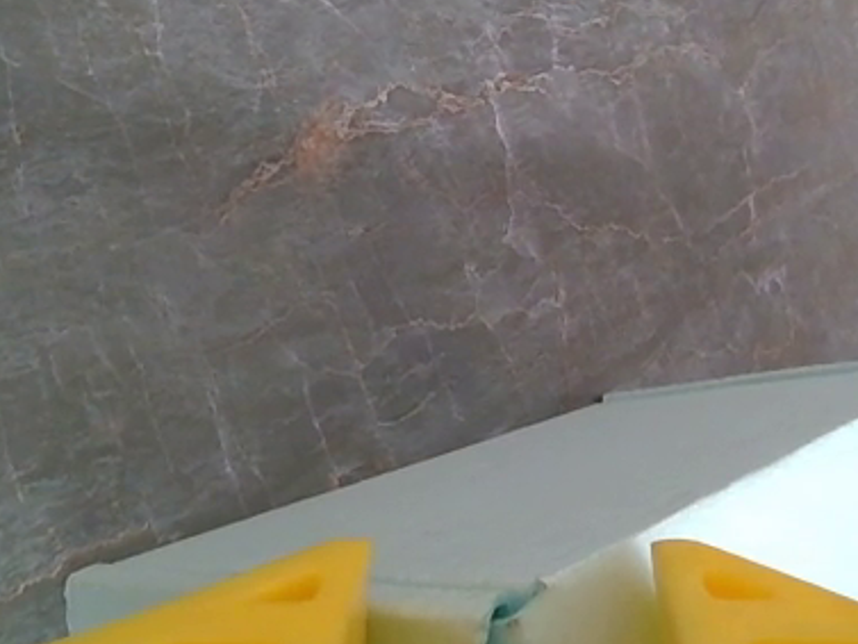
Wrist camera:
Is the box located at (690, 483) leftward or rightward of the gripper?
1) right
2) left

1

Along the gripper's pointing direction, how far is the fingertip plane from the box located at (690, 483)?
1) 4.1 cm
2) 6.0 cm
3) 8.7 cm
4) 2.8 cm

4

